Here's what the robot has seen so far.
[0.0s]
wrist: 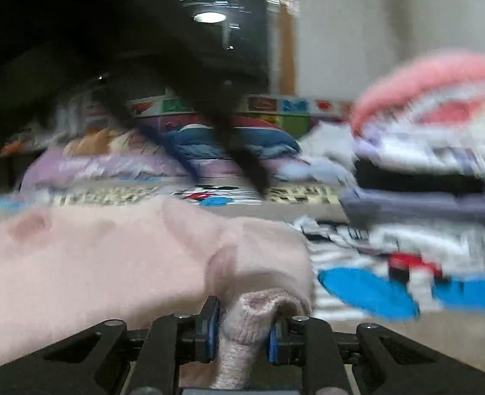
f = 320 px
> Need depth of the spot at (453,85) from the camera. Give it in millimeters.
About 726 mm.
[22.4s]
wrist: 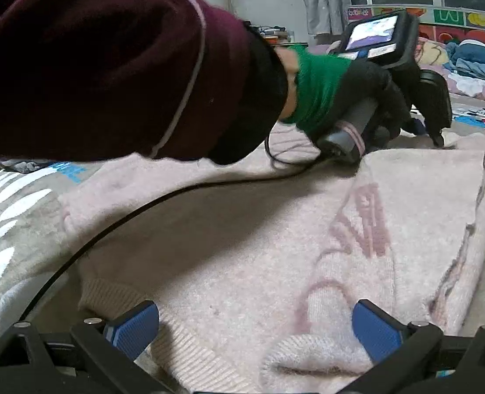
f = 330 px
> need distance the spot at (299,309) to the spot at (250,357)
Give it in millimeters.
Looks like 34 mm.
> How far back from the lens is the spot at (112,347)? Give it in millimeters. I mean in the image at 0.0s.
I'd estimate 71 mm.
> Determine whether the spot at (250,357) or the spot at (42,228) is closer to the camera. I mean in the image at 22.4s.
Looks like the spot at (250,357).
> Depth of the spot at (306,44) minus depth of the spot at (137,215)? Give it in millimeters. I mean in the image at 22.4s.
By about 1641 mm.
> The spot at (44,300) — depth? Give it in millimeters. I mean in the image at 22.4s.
About 192 mm from the camera.
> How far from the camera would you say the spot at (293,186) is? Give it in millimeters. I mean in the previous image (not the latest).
981 mm or so.
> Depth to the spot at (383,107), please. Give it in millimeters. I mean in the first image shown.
Estimated at 849 mm.
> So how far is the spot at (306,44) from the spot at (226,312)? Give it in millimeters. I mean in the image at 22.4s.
Approximately 2074 mm.
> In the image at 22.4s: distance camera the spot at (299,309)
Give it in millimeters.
I'd say 149 mm.
